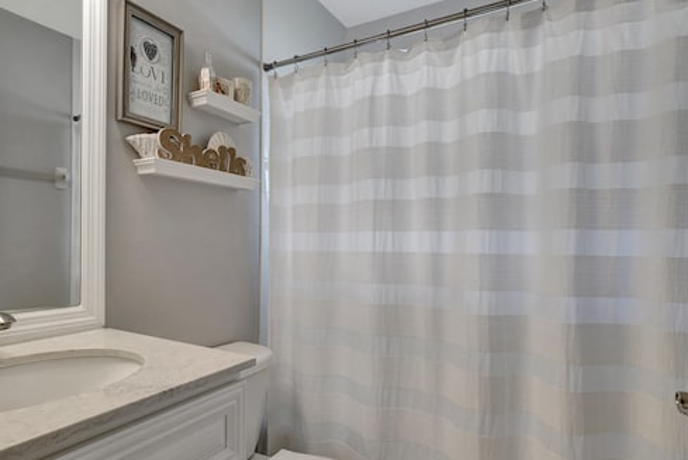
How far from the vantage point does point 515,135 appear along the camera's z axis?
4.78 ft

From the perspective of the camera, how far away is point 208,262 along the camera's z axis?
1.55 m

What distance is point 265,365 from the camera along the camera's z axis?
4.84ft

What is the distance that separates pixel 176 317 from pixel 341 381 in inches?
28.5

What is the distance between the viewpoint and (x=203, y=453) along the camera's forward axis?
29.4 inches

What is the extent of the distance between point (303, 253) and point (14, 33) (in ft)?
3.85

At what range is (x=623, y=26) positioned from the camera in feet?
4.34

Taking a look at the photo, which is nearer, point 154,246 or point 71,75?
point 71,75

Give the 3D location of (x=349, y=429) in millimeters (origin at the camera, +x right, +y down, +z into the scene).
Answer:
(17, 814, 1681)

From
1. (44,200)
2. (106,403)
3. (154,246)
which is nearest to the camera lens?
(106,403)

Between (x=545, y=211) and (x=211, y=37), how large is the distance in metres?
1.35

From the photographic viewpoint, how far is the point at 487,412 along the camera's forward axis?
144cm

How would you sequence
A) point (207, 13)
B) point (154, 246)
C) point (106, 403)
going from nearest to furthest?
point (106, 403) → point (154, 246) → point (207, 13)

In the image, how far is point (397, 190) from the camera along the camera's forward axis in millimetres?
1627

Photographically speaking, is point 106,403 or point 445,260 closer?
point 106,403

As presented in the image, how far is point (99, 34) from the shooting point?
1.15 m

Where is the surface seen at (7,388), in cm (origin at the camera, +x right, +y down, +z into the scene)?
(-71, 34, 80)

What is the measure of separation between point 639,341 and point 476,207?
597 millimetres

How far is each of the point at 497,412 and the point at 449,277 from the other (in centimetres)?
47

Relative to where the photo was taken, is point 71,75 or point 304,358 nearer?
point 71,75

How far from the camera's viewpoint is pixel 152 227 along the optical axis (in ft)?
4.33

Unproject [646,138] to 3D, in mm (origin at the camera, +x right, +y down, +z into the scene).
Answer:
(852, -258, 1286)

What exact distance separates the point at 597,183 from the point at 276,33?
1.48 metres
